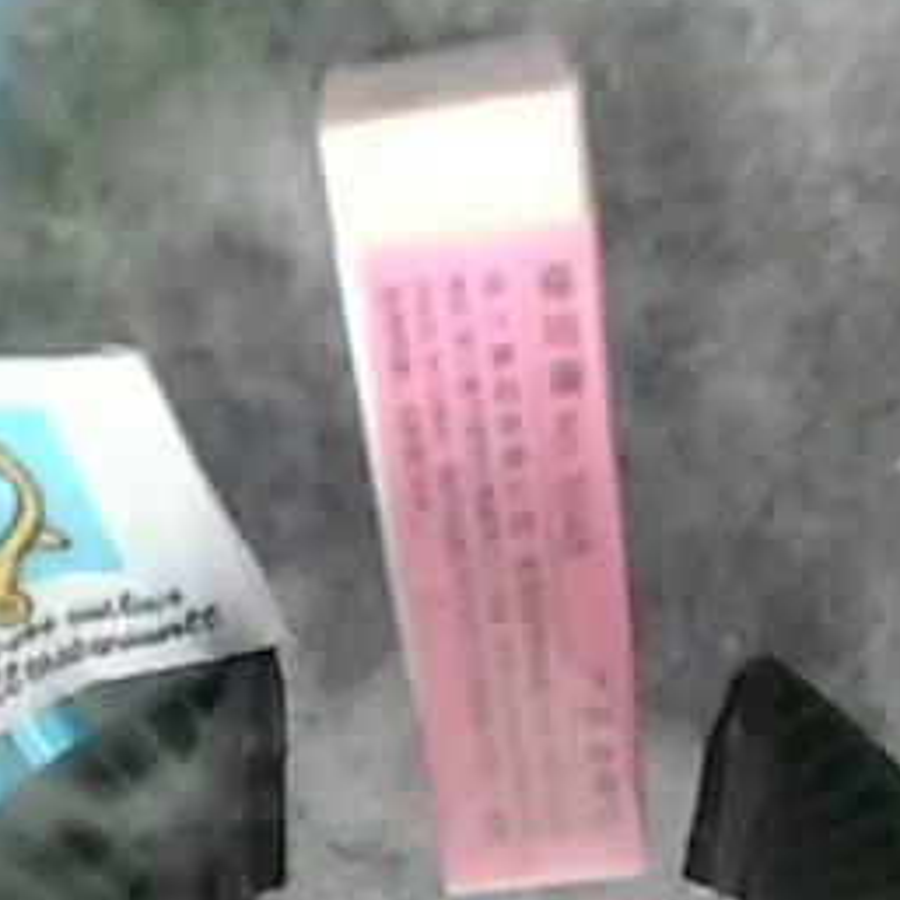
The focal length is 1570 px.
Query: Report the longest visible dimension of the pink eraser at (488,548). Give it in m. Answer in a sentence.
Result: The span of the pink eraser at (488,548) along its longest direction is 0.06 m.
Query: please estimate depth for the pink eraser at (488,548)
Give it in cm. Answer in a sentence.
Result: The pink eraser at (488,548) appears at a camera distance of 11 cm.
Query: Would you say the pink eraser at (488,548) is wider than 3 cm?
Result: No
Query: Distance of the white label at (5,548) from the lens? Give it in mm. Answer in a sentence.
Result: In this image, the depth of the white label at (5,548) is roughly 114 mm.
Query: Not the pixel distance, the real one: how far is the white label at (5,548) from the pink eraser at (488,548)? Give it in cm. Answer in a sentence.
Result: The distance from the white label at (5,548) to the pink eraser at (488,548) is 4 cm.
